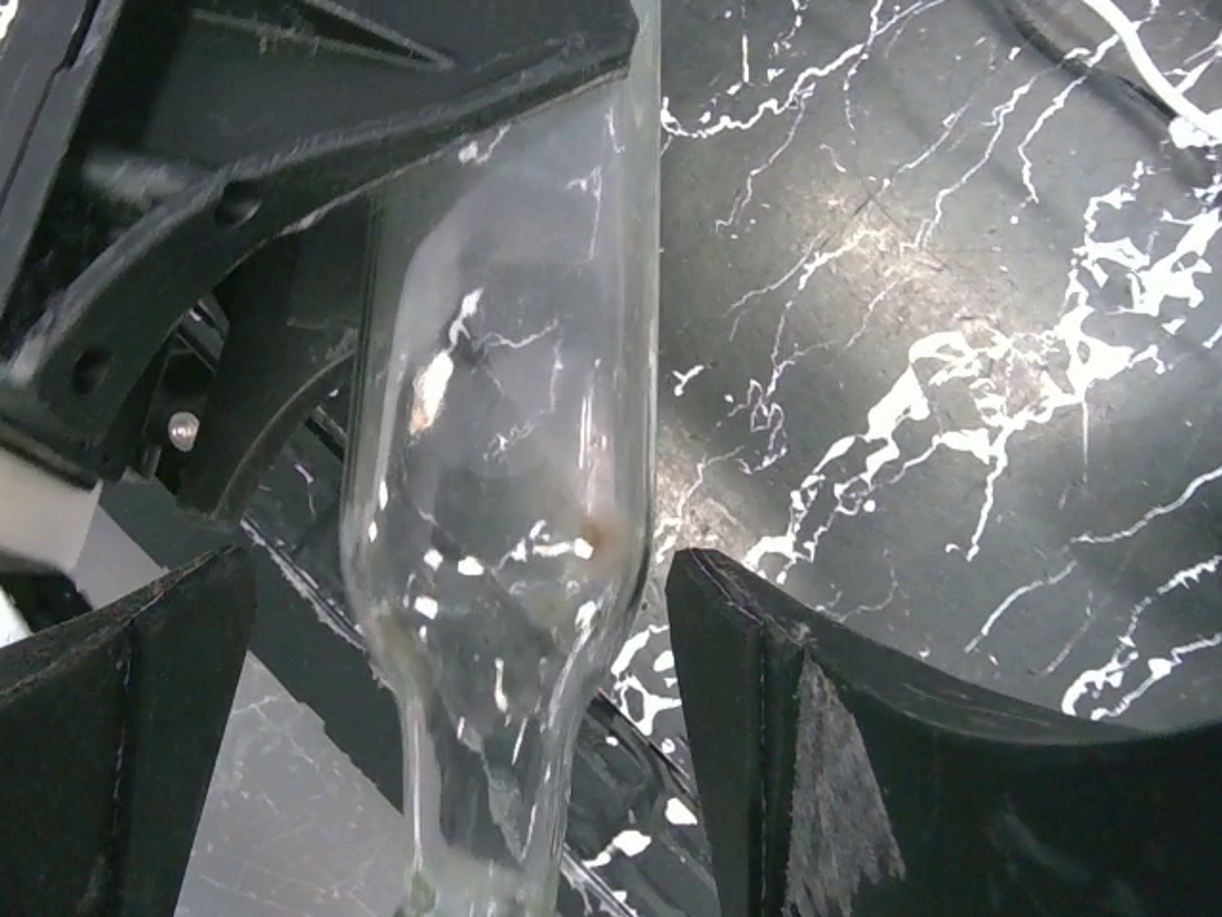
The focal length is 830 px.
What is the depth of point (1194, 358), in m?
0.297
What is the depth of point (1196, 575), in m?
0.309
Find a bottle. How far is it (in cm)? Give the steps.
Location: (501, 478)
Endpoints: (352, 453), (651, 462)
Span in the image = sqrt((651 - 352)^2 + (462 - 453)^2) = 299 px
True span ≈ 5.2 cm
Depth = focal length * true span / span in the image = 830 * 5.2 / 299 = 14.4 cm
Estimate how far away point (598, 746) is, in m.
0.396
